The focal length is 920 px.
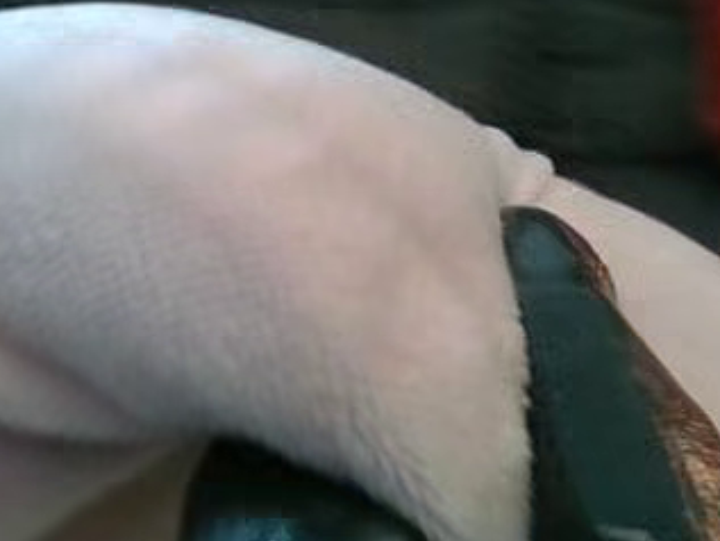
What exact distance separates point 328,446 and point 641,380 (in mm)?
23

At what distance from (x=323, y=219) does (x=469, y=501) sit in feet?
0.07

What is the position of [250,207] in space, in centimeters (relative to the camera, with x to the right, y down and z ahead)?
(-0.7, -0.4, 5.9)

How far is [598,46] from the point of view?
2.932ft

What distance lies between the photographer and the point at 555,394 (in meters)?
0.06

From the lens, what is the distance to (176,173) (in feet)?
0.20

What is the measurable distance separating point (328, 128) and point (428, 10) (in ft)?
2.75

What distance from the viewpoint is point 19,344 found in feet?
0.20

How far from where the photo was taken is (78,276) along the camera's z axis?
58 millimetres

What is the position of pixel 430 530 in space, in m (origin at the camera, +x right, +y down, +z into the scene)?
(0.004, 0.016, 0.056)

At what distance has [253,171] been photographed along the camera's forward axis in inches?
2.39

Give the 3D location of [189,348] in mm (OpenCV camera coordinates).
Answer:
(-11, 5, 56)

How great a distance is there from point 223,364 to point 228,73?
2.3 centimetres

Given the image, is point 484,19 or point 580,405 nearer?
point 580,405

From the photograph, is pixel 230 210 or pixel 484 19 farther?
pixel 484 19

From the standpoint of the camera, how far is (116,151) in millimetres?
60

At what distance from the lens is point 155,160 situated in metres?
0.06

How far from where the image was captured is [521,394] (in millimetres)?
62

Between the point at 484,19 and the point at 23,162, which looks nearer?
the point at 23,162

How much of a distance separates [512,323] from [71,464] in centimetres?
3.3

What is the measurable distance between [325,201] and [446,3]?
2.778 ft
